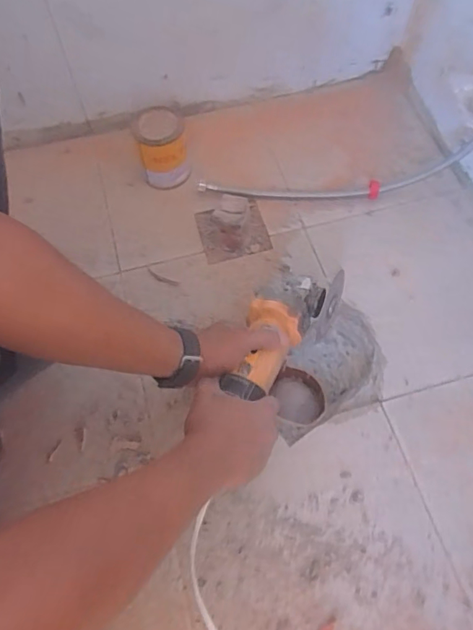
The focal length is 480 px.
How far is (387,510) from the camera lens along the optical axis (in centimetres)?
57.3

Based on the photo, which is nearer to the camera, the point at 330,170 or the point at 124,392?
the point at 124,392

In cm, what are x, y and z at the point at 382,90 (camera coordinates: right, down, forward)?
(27.4, -42.1, 89.7)

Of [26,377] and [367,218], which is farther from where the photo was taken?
[367,218]

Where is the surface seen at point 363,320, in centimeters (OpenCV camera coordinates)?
(18.4, 0.9, 69.5)

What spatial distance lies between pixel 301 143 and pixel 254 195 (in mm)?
152

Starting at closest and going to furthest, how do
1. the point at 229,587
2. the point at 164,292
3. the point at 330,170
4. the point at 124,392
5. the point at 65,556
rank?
the point at 65,556 < the point at 229,587 < the point at 124,392 < the point at 164,292 < the point at 330,170

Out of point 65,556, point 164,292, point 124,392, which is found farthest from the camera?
point 164,292

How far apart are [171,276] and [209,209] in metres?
0.141

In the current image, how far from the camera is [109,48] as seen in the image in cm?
75.3

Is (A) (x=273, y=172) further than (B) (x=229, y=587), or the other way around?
(A) (x=273, y=172)

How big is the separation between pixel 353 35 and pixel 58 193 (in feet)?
1.914

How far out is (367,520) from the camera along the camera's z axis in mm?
569

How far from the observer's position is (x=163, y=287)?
724 mm

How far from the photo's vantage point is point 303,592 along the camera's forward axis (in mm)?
535

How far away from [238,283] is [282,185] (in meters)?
0.221

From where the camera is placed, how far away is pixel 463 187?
77.5 cm

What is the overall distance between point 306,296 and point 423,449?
24.6 centimetres

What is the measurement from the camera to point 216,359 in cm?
52.9

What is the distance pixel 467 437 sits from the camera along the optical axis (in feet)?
2.004

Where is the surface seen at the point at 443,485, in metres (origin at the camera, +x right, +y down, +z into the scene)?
(0.253, 0.208, 0.583)

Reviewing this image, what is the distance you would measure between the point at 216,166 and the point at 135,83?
0.632 ft

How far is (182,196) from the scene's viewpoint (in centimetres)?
80.5
